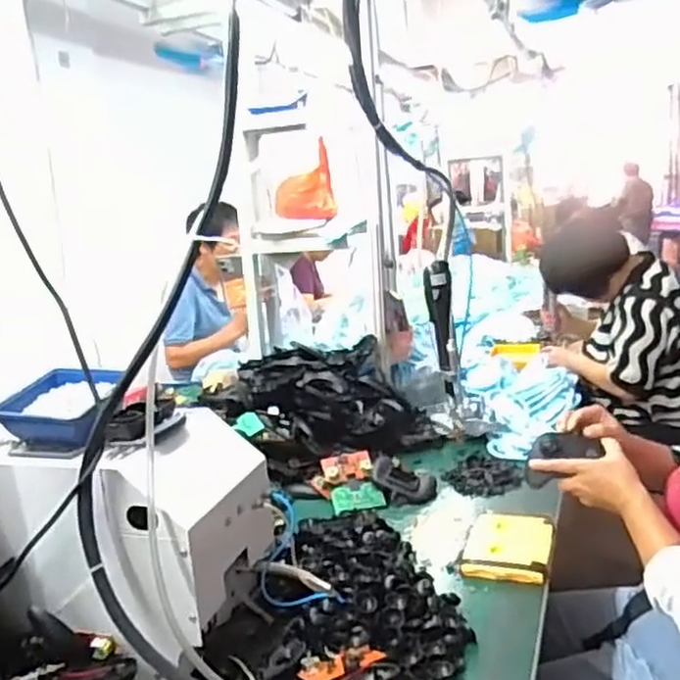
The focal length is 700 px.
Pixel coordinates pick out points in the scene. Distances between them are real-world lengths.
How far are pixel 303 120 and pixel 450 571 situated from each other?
1.140 m

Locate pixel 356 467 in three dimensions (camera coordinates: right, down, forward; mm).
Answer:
(31, 241, 1320)

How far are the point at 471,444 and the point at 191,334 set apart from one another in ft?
4.021

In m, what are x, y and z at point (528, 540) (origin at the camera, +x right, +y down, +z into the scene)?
(0.289, 0.307, 1.069)

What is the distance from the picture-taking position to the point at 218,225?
2353mm

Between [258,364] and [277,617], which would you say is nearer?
[277,617]

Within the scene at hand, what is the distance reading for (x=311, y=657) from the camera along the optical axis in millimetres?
798

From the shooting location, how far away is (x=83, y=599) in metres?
0.846

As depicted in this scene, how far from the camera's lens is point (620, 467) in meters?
0.945

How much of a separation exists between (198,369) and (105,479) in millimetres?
1415

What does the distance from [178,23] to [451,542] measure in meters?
1.430

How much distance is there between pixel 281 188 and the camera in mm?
1791

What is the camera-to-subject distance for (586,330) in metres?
2.149

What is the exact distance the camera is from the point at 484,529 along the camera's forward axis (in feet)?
3.688

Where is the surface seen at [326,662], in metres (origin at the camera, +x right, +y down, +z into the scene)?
(-0.015, 0.364, 0.789)

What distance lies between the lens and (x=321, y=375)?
155.6 cm

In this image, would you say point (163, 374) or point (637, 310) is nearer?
point (637, 310)

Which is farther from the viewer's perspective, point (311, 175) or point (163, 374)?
point (163, 374)

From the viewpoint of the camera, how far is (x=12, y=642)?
2.594 feet

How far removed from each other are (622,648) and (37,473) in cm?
84.6

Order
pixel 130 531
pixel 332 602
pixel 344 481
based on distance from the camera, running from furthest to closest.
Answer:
pixel 344 481 → pixel 332 602 → pixel 130 531

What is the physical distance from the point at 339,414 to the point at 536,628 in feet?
2.119

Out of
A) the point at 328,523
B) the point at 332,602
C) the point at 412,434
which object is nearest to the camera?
the point at 332,602
